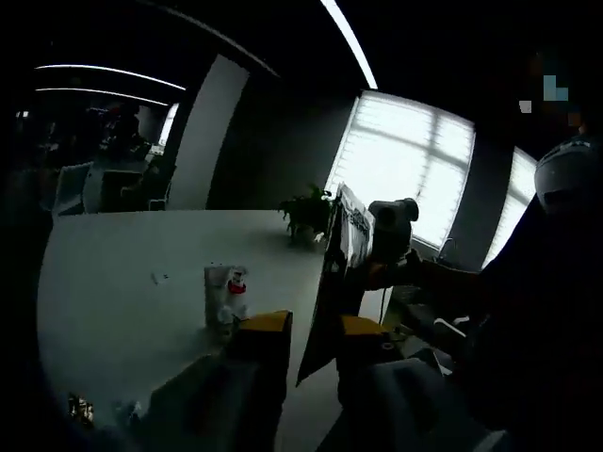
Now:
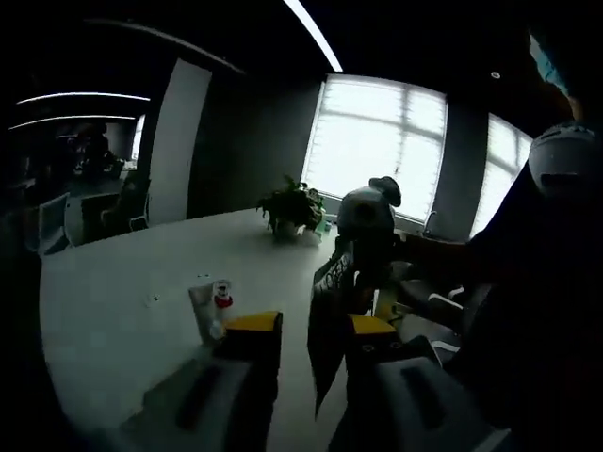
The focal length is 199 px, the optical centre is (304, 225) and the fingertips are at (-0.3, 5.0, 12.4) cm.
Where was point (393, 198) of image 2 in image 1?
[412, 213]
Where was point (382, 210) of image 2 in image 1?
[401, 216]
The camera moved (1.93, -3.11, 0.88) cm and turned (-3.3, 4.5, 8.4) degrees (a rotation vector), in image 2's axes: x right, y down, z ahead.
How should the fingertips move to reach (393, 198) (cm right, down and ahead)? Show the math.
Same point in image 1: (412, 213)
Lens distortion: too large to triangulate
Depth ≈ 24.4 cm
Right of the camera ≈ 11.7 cm
Down from the camera ≈ -3.7 cm
Offset = (right, down, depth) - fingertips = (11.7, -3.7, 24.4) - (-0.3, 5.0, 12.4) = (12.0, -8.7, 12.0) cm
Between the fingers? no
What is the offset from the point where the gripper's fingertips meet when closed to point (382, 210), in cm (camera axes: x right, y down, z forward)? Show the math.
Same point in image 1: (401, 216)
Lens distortion: too large to triangulate
Depth ≈ 23.2 cm
Right of the camera ≈ 9.5 cm
Down from the camera ≈ -1.9 cm
Offset = (right, down, depth) - fingertips = (9.5, -1.9, 23.2) - (-0.3, 5.0, 12.4) = (9.8, -6.9, 10.8) cm
Between the fingers? no
